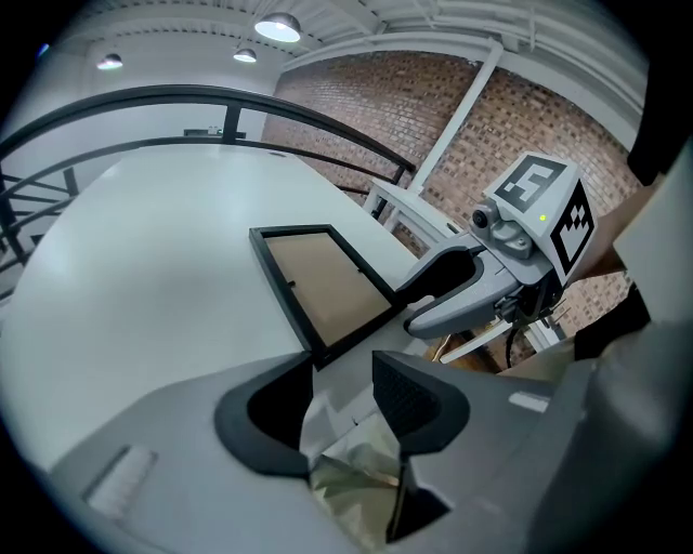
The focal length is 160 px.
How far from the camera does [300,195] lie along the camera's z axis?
307mm

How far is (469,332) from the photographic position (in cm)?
131.2

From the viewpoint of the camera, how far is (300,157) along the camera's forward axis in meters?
2.727

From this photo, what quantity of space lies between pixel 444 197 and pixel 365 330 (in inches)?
65.42

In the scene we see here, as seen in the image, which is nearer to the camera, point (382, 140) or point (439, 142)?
point (439, 142)

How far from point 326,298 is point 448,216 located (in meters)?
1.624

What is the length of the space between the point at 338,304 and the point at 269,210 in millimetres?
185

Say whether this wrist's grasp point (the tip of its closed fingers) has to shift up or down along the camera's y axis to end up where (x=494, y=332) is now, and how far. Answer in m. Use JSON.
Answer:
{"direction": "down", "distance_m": 0.299}

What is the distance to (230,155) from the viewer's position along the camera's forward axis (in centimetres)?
35.0

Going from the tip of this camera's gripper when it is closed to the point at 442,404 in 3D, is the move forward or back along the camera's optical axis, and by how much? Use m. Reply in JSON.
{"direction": "back", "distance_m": 0.063}

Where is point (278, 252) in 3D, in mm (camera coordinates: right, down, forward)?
(-72, -23, 163)

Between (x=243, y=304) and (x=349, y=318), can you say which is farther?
(x=349, y=318)

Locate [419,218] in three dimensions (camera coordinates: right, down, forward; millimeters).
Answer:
(370, -291, 774)

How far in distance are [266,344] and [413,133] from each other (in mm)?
2074

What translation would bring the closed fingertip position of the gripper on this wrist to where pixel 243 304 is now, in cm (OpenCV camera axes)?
(-9.2, -2.9, 0.7)

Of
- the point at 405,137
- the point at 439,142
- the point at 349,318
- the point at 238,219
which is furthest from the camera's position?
the point at 405,137

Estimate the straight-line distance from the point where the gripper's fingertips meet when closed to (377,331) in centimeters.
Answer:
4.4

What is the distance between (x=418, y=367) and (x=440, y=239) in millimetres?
816

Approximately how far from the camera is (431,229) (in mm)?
750

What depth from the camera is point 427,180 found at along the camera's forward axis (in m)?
1.369

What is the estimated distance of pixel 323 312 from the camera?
0.136 m

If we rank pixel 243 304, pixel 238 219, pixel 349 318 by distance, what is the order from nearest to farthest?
pixel 243 304 < pixel 349 318 < pixel 238 219

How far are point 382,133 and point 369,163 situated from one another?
400 mm

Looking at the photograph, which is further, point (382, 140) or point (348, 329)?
point (382, 140)

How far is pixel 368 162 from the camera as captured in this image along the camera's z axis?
1785mm

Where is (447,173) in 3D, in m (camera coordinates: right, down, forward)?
(0.923, -0.932, 1.223)

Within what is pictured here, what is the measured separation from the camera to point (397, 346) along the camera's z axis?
0.146 meters
